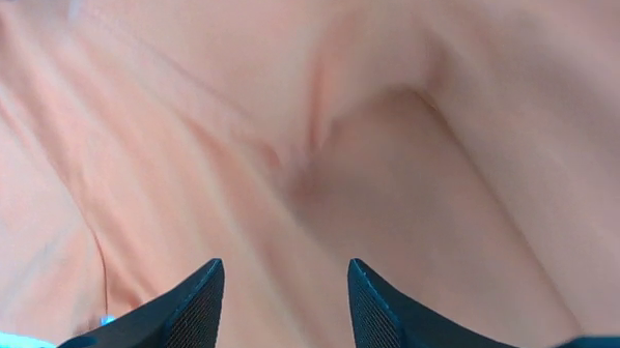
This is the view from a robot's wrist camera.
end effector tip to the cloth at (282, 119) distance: 7 cm.
